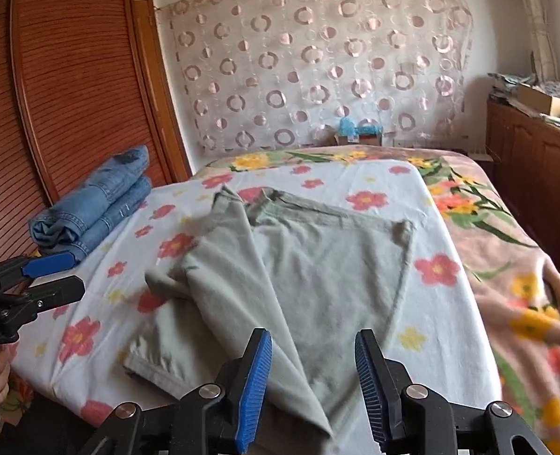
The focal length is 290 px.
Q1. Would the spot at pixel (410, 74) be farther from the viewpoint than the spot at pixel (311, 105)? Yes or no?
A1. No

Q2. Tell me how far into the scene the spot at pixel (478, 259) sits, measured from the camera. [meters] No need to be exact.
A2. 0.6 metres

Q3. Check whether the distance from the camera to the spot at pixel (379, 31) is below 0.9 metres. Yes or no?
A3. No

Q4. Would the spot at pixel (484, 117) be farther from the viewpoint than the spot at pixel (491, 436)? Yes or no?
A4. Yes

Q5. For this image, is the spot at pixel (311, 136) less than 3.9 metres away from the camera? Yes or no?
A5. Yes

